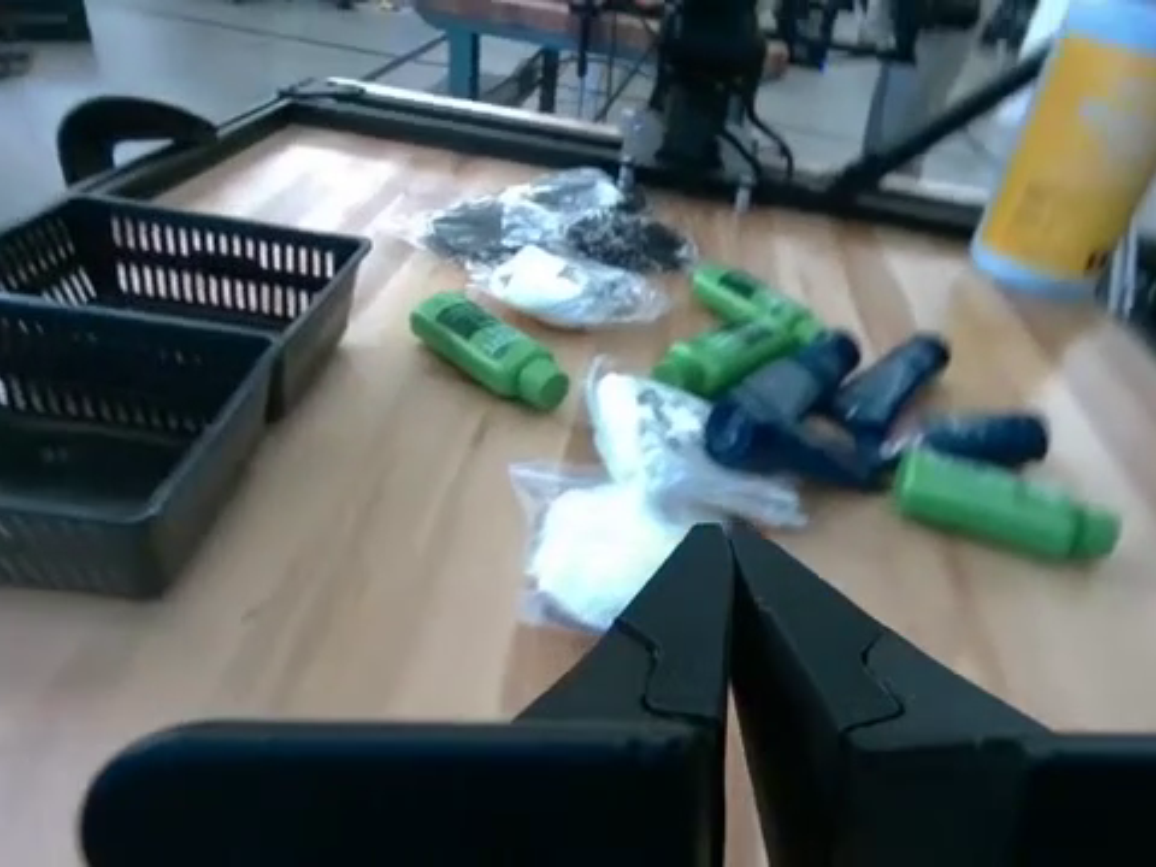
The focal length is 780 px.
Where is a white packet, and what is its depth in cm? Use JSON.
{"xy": [649, 417], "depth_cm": 35.4}
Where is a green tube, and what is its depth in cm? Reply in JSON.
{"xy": [504, 360], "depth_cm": 40.0}
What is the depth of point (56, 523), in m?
0.242
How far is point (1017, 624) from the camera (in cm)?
33.5
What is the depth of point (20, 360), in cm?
32.7
